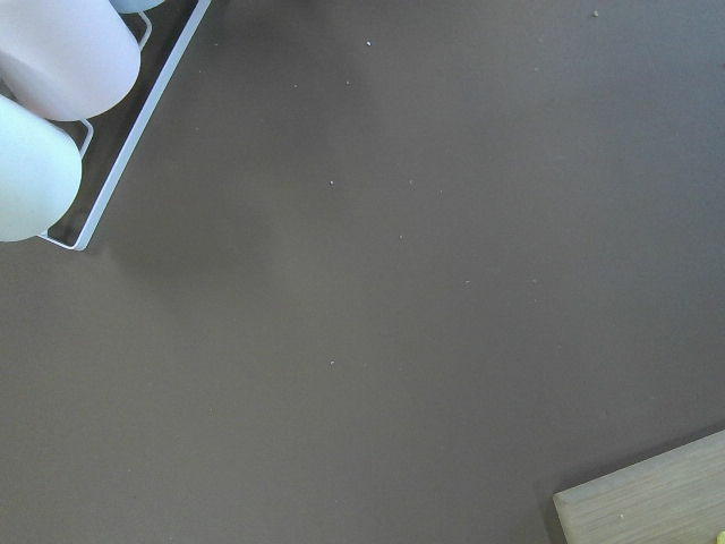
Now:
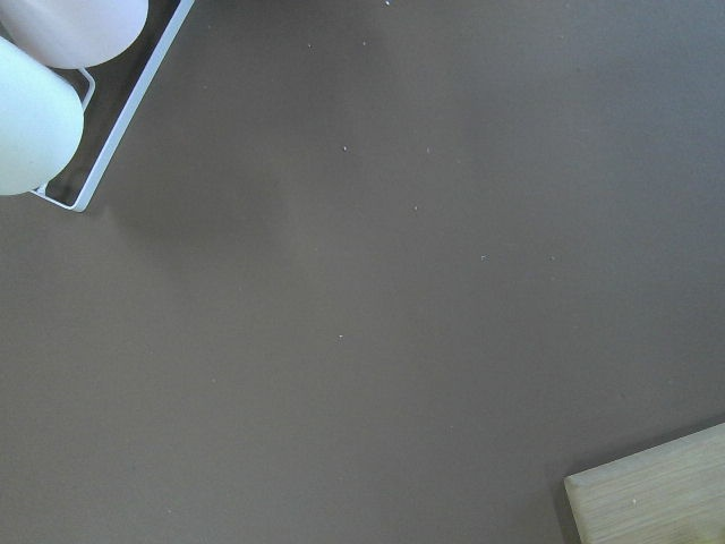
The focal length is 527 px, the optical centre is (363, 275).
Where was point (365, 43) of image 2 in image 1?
[348, 82]
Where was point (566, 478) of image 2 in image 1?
[555, 495]
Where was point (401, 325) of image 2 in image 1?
[390, 350]
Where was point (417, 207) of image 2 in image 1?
[402, 236]
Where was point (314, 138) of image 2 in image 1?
[302, 174]
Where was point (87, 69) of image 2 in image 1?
[85, 119]
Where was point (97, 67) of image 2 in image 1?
[94, 118]
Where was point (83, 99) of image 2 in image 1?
[81, 146]
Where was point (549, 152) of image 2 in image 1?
[528, 179]
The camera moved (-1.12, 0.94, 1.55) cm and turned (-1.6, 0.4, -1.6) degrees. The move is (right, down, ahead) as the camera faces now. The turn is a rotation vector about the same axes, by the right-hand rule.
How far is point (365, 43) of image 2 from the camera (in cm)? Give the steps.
Match in image 1: (348, 82)
Lens distortion: small
Corrected for the turn = (348, 82) rotated by (1.6, -0.4, 1.6) degrees = (350, 65)
Shift in y = 65 − 43 = 22 px
Pixels from centre = 65 − 275 = -210 px
Depth = (focal length × move down − pixels from centre × move ahead) ÷ shift = (527 × 0.94 − (-210) × 1.55) ÷ 22 = (495.38 − (-325.5)) ÷ 22 = 820.88 ÷ 22 = 37.3 cm
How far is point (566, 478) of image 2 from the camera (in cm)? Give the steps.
Match in image 1: (555, 495)
Lens distortion: small
Corrected for the turn = (555, 495) rotated by (1.6, -0.4, 1.6) degrees = (543, 483)
Shift in x = 543 − 566 = -23 px
Pixels from centre = 543 − 363 = 180 px
Depth = (focal length × move right − pixels from centre × move ahead) ÷ shift = (527 × (-1.12) − 180 × 1.55) ÷ (-23) = (-590.24 − 279) ÷ (-23) = -869.24 ÷ (-23) = 37.8 cm
